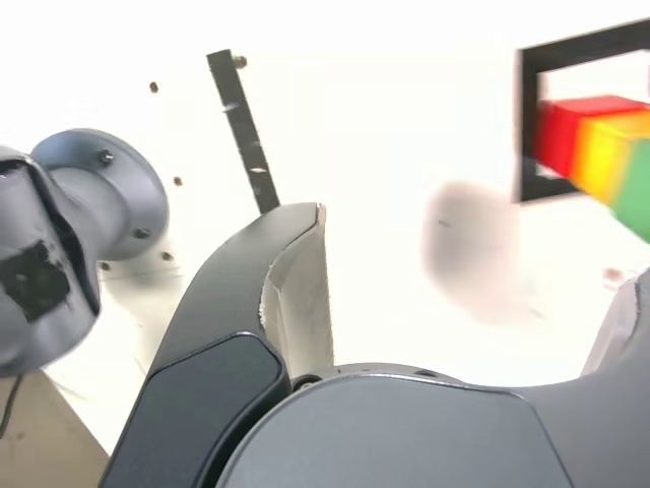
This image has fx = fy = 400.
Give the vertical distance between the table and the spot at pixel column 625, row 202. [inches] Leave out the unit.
3.4

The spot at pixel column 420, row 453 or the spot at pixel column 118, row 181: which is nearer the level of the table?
spot at pixel column 118, row 181

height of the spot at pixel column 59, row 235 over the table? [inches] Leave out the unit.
3.8

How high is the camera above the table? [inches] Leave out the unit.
10.9

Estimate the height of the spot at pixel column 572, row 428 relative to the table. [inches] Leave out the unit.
9.5

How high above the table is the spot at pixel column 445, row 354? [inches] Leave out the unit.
0.0

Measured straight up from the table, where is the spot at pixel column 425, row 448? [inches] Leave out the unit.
9.6

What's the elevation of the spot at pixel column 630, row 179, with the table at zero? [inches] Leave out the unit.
3.4

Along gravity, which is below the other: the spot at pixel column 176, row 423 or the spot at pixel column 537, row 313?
spot at pixel column 537, row 313

